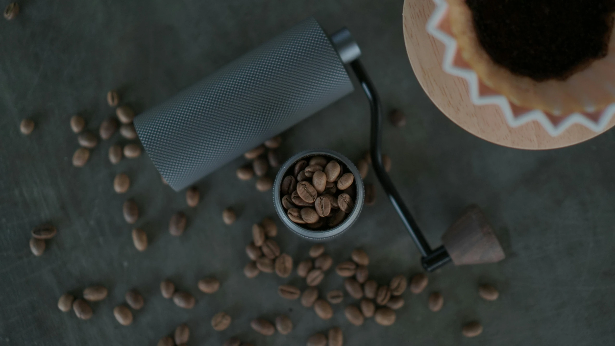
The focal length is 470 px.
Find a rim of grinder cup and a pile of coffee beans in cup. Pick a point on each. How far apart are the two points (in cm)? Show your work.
Rim of grinder cup: at (307, 231), depth ≈ 27.2 cm
Pile of coffee beans in cup: at (318, 192), depth ≈ 27.6 cm
Gap across the image ≈ 2.3 cm
Depth gap = 27.6 − 27.2 = 0.4 cm
Total distance = √(gap across the image² + depth gap²) = √(2.3² + 0.4²) = 2.3 cm
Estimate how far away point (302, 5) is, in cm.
34.8
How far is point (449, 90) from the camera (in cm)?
23.6
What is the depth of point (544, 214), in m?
0.34
